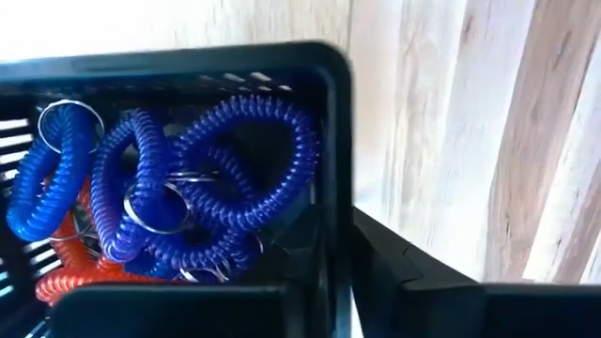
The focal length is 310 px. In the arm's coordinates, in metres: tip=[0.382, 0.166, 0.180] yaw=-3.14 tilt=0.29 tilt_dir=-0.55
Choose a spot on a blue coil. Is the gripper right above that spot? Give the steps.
Blue coil: pixel (38, 207)
Going straight down, the gripper lands at: (360, 157)
Error right in the image ≈ -0.106 m
Error up in the image ≈ 0.005 m, after correcting for the viewing angle (in raw pixels, the point is below the landing spot)
Image right, in the arm's axes = (cos(yaw), sin(yaw)) = (cos(-3.14), sin(-3.14)) = (-1.000, -0.002)
Image up, in the arm's axes = (-sin(yaw), cos(yaw)) = (0.002, -1.000)
Move = error right × image right + error up × image up = -0.106 × (-1.000, -0.002) + 0.005 × (0.002, -1.000) = (0.106, -0.005) m
Goal = tip + move = (0.382, 0.166) + (0.106, -0.005) = (0.488, 0.161) m
Length of the move = √(0.106² + (-0.005)²) = 0.106 m
Lined up (within 0.02 m)? 0.106 ≥ 0.02, so no
